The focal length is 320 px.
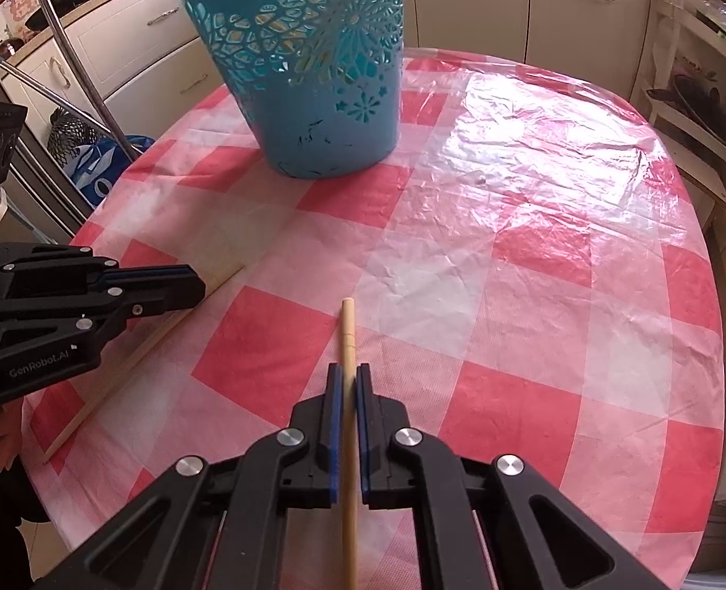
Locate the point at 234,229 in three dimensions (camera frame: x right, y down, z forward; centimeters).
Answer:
(-7.7, -4.0, 18.2)

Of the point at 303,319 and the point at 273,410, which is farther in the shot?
the point at 303,319

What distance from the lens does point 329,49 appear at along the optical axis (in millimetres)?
120

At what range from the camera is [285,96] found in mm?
140

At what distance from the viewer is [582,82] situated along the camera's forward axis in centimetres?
22.4

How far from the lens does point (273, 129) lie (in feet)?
0.542

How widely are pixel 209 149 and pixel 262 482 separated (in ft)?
0.871

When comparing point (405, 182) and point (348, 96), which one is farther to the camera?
point (405, 182)

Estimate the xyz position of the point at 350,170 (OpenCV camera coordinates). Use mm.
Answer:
(-7, -79, 195)

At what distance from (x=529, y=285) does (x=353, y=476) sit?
0.116m

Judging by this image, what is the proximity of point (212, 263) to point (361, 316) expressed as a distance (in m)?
0.094

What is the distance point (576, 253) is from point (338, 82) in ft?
0.500

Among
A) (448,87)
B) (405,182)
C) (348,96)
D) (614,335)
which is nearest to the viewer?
(614,335)

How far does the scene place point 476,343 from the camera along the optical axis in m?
0.131

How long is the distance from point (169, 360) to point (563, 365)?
0.188m

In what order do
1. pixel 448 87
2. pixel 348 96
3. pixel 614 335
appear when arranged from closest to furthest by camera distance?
pixel 614 335
pixel 348 96
pixel 448 87

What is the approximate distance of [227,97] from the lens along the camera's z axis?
28.4 cm

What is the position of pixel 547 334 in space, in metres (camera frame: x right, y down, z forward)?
(0.083, 0.017, 0.127)

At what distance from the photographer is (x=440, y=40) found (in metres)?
0.820

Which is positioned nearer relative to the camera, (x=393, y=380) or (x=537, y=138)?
(x=393, y=380)

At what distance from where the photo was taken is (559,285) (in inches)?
5.43

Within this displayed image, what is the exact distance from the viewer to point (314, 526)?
10.0 centimetres

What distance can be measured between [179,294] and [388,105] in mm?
158
